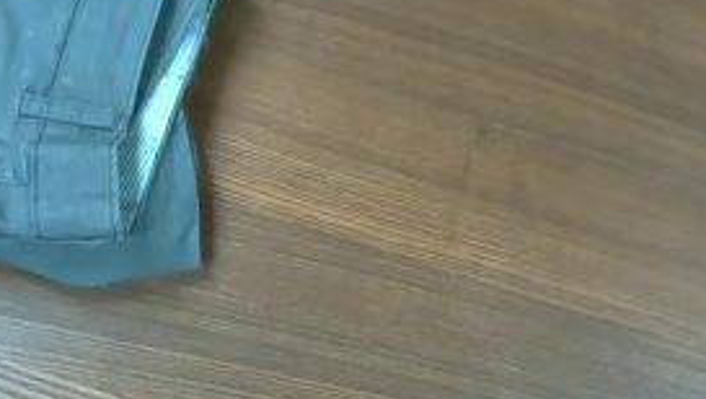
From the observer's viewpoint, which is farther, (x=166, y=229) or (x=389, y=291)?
(x=389, y=291)

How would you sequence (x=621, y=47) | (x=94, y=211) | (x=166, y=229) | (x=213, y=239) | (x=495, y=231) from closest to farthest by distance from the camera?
(x=94, y=211) < (x=166, y=229) < (x=213, y=239) < (x=495, y=231) < (x=621, y=47)

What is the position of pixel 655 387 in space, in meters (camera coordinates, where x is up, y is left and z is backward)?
(-0.115, -0.187, -0.517)

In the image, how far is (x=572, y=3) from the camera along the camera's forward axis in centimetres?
58.6

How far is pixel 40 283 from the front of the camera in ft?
1.46

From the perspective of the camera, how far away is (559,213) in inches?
21.05

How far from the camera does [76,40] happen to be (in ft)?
1.35

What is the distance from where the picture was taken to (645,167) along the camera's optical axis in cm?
56.1

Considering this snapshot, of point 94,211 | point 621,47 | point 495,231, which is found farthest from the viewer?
point 621,47

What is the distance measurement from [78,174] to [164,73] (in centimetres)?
8.0

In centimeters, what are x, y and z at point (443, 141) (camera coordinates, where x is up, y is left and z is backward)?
(3.7, -5.7, -52.9)

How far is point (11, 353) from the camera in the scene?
431 mm

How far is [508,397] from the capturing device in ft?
1.61

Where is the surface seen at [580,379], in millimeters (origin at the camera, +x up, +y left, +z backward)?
(-108, -137, -505)

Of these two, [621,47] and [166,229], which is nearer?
[166,229]

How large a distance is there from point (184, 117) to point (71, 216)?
0.09 metres

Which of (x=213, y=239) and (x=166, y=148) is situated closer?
(x=166, y=148)

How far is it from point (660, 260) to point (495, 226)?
116 mm

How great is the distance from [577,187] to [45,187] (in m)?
0.33

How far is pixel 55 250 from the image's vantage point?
397 millimetres

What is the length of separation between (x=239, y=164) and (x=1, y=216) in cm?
15.0

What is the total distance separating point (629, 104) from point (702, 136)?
5.8 cm

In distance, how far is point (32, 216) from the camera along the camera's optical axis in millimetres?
377
